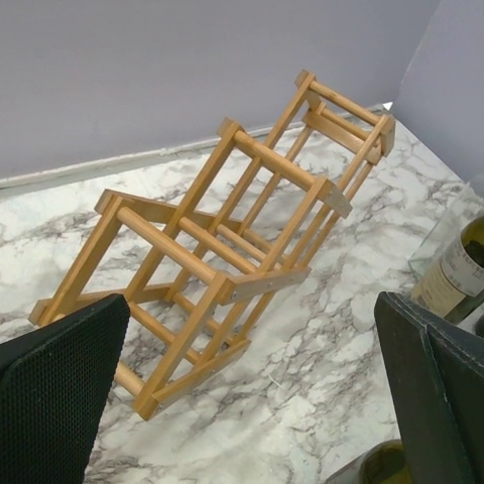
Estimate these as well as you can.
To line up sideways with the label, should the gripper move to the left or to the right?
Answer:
Right
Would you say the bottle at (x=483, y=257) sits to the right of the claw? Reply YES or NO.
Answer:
YES
